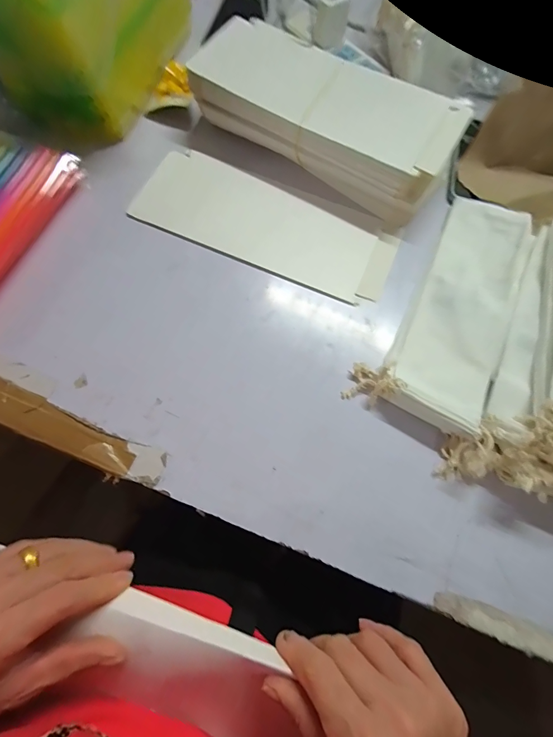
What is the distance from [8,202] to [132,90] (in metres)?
0.23

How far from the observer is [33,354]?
0.39 m

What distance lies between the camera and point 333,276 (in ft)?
1.64

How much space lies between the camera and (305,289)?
0.43 meters

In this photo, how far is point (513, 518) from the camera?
35.2 cm

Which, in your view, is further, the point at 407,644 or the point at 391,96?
the point at 391,96

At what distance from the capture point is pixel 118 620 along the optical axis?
0.23m

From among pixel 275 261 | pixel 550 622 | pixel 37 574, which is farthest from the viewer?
pixel 275 261

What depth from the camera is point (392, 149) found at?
42.4 centimetres

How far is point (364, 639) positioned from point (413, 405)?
0.21 m

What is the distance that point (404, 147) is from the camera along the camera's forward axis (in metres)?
0.42

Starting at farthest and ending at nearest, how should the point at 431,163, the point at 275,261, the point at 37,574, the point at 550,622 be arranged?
the point at 275,261 > the point at 431,163 > the point at 550,622 > the point at 37,574

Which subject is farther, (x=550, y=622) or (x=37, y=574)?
(x=550, y=622)

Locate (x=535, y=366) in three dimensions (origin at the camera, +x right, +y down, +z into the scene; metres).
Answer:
(0.272, -0.002, 0.377)

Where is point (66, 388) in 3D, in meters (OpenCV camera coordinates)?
(-0.223, 0.022, 0.381)

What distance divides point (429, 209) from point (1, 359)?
0.55 meters

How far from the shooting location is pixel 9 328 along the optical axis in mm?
396

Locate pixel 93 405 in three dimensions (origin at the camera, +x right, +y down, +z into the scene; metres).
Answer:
(-0.193, 0.039, 0.377)

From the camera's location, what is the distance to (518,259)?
0.43 metres

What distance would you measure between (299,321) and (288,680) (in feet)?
1.04

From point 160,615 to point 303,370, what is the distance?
10.09 inches

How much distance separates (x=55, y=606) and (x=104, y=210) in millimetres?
427
